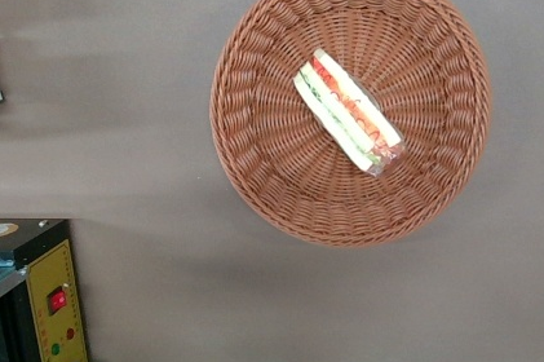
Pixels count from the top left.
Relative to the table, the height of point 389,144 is 12.5 cm.
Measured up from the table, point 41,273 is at 8.0 cm.
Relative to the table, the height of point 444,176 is 4.3 cm.
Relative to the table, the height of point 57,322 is 6.3 cm.
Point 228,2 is 0.0 cm above the table.
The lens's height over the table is 59.2 cm.
